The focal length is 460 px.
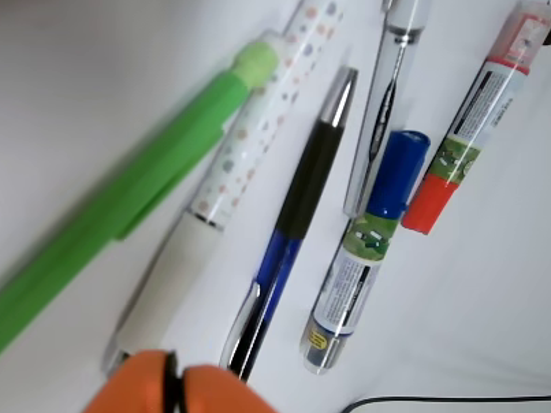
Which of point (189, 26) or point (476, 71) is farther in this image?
point (476, 71)

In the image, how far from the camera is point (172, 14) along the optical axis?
89 mm

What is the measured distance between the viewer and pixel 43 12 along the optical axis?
6.9cm

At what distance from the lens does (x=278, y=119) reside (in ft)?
0.380

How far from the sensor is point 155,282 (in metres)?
0.114

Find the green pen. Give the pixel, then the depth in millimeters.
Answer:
(49, 267), 83 millimeters

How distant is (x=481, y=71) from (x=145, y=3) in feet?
0.769

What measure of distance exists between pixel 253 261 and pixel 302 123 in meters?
0.050

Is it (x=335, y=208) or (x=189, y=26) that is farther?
(x=335, y=208)

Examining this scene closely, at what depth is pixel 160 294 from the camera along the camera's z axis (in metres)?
0.114

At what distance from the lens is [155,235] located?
0.368ft

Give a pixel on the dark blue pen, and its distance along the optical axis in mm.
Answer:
(287,240), 161 mm

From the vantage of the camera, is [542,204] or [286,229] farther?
[542,204]

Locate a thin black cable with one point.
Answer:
[486, 400]

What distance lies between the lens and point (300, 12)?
0.381 ft

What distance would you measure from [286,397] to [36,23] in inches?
10.64

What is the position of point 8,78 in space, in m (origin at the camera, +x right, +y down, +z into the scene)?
(-0.040, -0.019, 0.068)

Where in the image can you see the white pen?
(226, 186)

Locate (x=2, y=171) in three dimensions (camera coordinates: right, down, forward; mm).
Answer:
(-45, -6, 73)

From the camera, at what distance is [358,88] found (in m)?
0.167

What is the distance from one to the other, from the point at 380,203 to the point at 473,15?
0.093m
